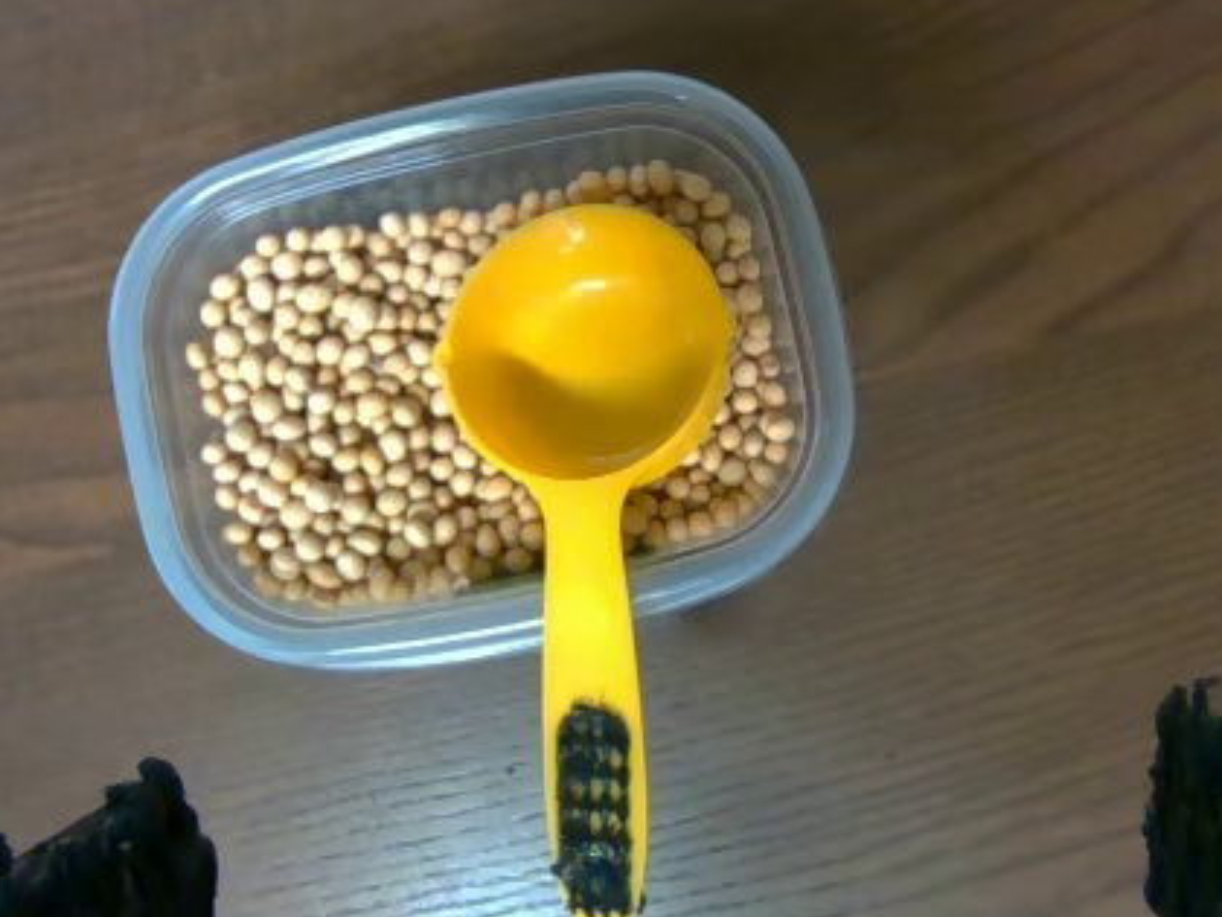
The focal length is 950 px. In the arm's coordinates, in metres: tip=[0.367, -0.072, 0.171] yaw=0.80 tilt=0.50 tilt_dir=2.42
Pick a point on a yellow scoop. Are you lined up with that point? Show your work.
Yellow scoop: at (583, 350)
Going straight down, the gripper lands at: (664, 651)
Gap right in the picture ≈ -0.018 m
Gap up in the picture ≈ 0.076 m
Picture right, in the arm's axes = (cos(yaw), sin(yaw)) = (cos(0.80), sin(0.80)) = (0.697, 0.717)
Picture up, in the arm's axes = (-sin(yaw), cos(yaw)) = (-0.717, 0.697)
Move = gap right · picture right + gap up · picture up = -0.018 · (0.697, 0.717) + 0.076 · (-0.717, 0.697) = (-0.067, 0.040) m
New position = tip + move = (0.367, -0.072) + (-0.067, 0.040) = (0.300, -0.032) m
Length of the move = √((-0.067)² + 0.040²) = 0.078 m
Lined up (within 0.02 m)? 0.078 ≥ 0.02, so no
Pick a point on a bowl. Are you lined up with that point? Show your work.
Bowl: at (481, 147)
Going straight down, the gripper lands at: (664, 651)
Gap right in the picture ≈ -0.041 m
Gap up in the picture ≈ 0.121 m
Picture right, in the arm's axes = (cos(yaw), sin(yaw)) = (cos(0.80), sin(0.80)) = (0.697, 0.717)
Picture up, in the arm's axes = (-sin(yaw), cos(yaw)) = (-0.717, 0.697)
Move = gap right · picture right + gap up · picture up = -0.041 · (0.697, 0.717) + 0.121 · (-0.717, 0.697) = (-0.115, 0.055) m
New position = tip + move = (0.367, -0.072) + (-0.115, 0.055) = (0.252, -0.017) m
Length of the move = √((-0.115)² + 0.055²) = 0.127 m
Lined up (within 0.02 m)? 0.127 ≥ 0.02, so no
